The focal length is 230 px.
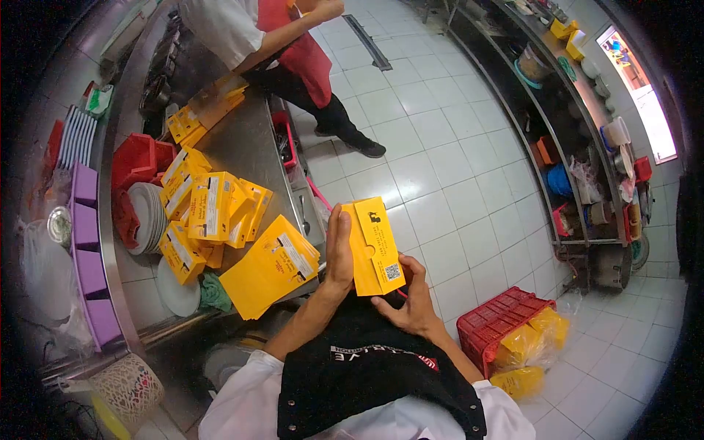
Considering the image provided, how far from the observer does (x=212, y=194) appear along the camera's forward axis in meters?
0.43

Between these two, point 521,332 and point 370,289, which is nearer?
point 370,289

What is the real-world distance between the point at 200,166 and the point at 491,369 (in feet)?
5.14

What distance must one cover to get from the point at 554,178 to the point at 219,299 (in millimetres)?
2193

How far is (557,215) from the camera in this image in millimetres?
1223

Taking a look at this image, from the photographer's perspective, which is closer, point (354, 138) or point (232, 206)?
point (232, 206)

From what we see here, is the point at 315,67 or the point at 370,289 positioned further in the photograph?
the point at 315,67

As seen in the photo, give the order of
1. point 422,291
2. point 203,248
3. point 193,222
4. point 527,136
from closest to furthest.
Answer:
point 422,291, point 193,222, point 203,248, point 527,136

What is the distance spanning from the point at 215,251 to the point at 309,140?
3.683 feet

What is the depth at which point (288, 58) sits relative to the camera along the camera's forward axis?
0.60 m

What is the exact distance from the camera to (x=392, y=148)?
147.7 cm

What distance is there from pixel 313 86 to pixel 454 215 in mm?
1196

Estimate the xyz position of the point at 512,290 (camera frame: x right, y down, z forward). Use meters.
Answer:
(1.214, 0.501, 1.332)

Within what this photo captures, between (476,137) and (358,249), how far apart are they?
162.5 centimetres

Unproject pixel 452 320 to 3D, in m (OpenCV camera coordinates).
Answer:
(0.736, 0.699, 1.414)

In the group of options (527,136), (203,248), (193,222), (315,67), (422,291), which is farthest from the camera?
(527,136)

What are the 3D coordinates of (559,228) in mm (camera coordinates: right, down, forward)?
(1692, 33, 1236)

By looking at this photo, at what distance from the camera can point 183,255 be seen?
476 millimetres

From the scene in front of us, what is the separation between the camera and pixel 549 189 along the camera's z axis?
1290mm

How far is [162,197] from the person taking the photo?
0.49m

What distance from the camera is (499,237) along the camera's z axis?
56.17 inches

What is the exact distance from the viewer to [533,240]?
4.700 feet

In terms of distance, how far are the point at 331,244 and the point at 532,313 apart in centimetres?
137.6
